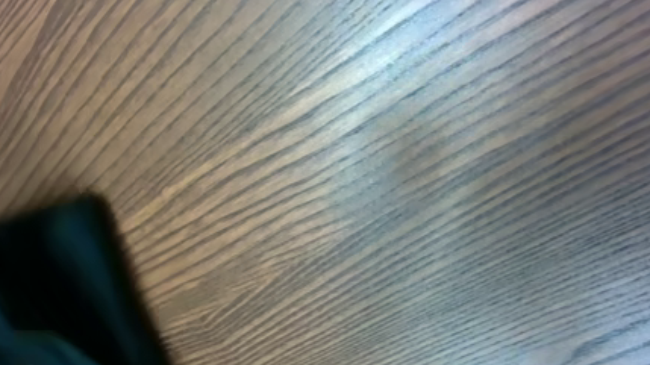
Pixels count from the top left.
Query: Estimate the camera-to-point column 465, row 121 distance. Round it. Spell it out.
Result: twenty-two centimetres
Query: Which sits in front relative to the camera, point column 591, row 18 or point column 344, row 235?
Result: point column 591, row 18
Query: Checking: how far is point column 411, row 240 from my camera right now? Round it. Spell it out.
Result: twenty-four centimetres
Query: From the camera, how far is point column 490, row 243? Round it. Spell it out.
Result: twenty-three centimetres
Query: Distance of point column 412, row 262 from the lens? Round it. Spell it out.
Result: twenty-four centimetres
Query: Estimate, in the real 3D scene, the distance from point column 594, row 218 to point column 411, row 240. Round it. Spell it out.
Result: seven centimetres
